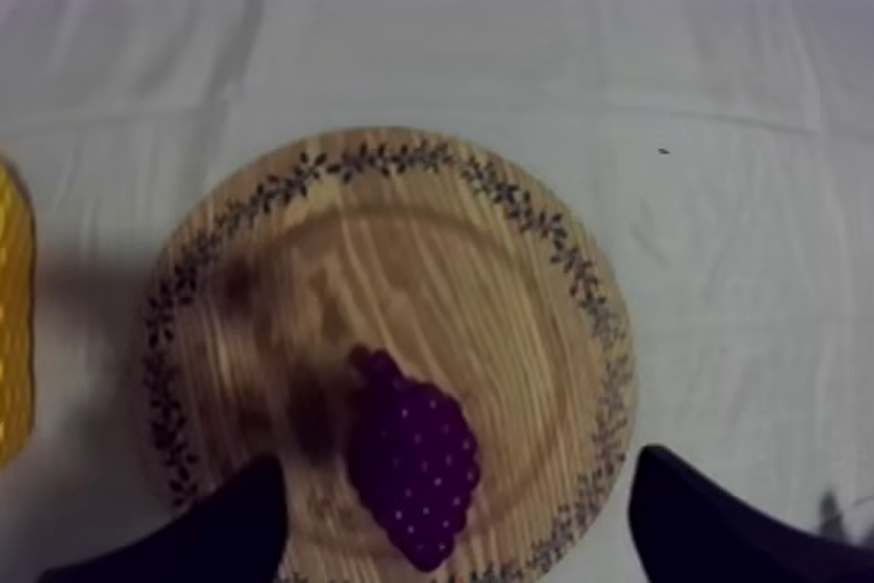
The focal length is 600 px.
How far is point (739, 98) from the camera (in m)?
0.483
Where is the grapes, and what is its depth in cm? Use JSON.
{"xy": [416, 475], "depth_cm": 36.1}
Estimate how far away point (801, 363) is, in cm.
45.6
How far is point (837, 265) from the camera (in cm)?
47.8
